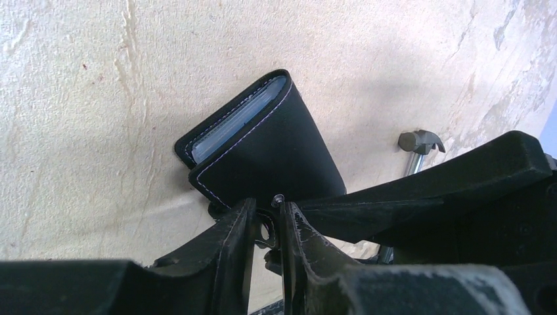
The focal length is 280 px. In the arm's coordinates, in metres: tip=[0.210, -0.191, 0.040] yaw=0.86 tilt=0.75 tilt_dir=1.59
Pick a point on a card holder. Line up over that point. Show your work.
Card holder: pixel (254, 153)
Spot straight below the gripper: (255, 196)
Gap right in the image ≈ 0.000 m
Gap up in the image ≈ 0.026 m
Image right, in the arm's axes = (cos(yaw), sin(yaw)) = (cos(0.86), sin(0.86)) = (0.652, 0.758)
Image up, in the arm's axes = (-sin(yaw), cos(yaw)) = (-0.758, 0.652)
Move = gap right * image right + gap up * image up = 0.000 * (0.652, 0.758) + 0.026 * (-0.758, 0.652) = (-0.020, 0.017) m
Goal = tip + move = (0.210, -0.191) + (-0.020, 0.017) = (0.190, -0.174) m
Length of the move = sqrt((-0.020)^2 + 0.017^2) = 0.026 m
Lined up already (within 0.02 m)? 0.026 >= 0.02, so no
